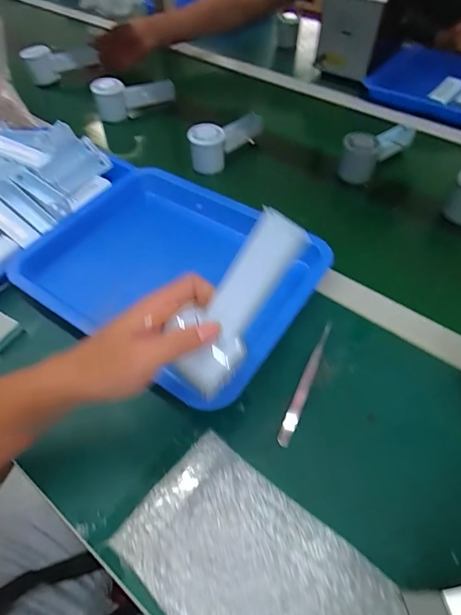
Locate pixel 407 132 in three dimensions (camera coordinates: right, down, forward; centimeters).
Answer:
(29.7, -29.3, 62.9)

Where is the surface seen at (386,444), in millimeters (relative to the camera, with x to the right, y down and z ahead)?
(153, 135, 370)

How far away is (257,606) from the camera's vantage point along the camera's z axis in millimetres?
279

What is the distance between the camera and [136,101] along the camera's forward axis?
732 millimetres

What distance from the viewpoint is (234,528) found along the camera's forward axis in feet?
1.030

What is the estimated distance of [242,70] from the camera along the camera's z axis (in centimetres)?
88.0

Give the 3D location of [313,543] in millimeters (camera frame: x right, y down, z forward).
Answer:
(67, 189, 302)

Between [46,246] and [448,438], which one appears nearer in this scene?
[448,438]

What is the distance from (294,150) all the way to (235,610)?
67.4cm

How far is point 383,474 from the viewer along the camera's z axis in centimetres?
36.1

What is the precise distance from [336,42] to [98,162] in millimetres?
564

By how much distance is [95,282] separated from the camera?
0.527 m

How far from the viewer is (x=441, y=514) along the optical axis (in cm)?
33.9

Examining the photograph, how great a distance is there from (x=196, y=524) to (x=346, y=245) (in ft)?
1.697

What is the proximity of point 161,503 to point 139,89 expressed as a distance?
2.334 feet

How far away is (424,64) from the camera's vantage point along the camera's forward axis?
0.839 meters

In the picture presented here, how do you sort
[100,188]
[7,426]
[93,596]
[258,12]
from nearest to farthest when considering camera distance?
[7,426] < [93,596] < [100,188] < [258,12]

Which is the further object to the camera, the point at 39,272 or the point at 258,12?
the point at 258,12

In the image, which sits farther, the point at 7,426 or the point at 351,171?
the point at 351,171

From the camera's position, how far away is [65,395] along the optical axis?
0.264m

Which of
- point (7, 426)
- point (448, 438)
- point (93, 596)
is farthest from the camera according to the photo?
point (93, 596)

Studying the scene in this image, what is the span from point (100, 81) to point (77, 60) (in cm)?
18.0

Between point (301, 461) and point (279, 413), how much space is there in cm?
4.9
